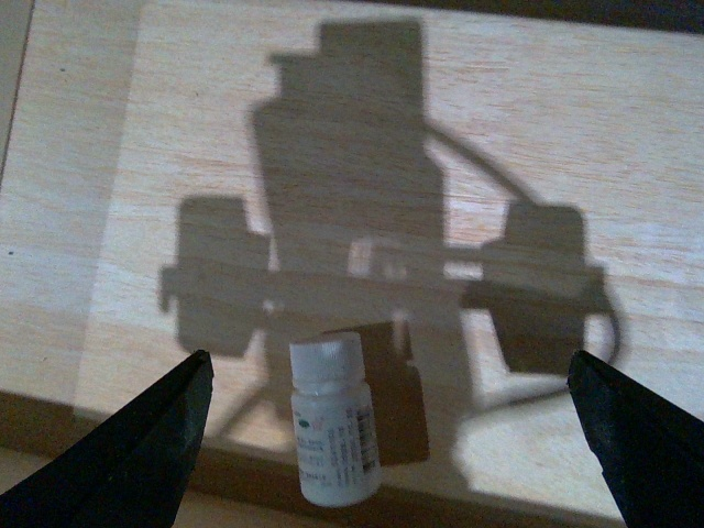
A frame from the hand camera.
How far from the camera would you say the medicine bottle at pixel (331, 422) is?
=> 150 mm
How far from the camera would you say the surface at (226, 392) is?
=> 184 mm
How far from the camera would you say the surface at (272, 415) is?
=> 181 mm
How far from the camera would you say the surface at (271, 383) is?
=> 182 mm
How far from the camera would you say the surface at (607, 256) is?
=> 168 mm
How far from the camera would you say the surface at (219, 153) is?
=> 189 mm
